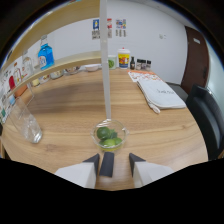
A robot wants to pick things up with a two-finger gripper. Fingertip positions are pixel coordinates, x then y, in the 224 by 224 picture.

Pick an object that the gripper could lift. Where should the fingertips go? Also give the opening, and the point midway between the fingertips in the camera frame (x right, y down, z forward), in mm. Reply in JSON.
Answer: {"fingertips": [[89, 139], [128, 149]], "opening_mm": 80, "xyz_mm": [-8, 63, 164]}

